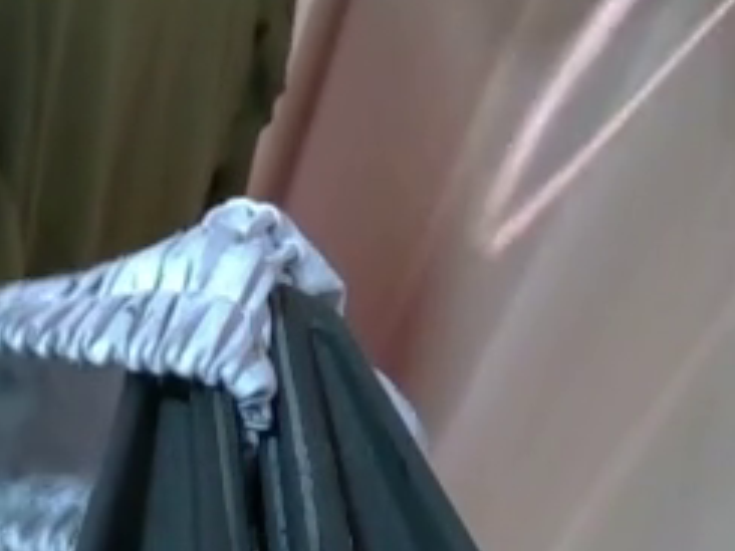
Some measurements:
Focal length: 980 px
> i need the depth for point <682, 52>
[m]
0.587 meters
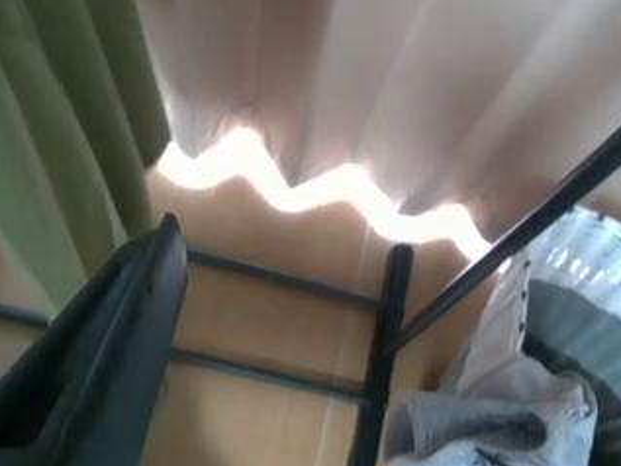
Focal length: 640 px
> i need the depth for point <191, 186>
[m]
1.069 meters
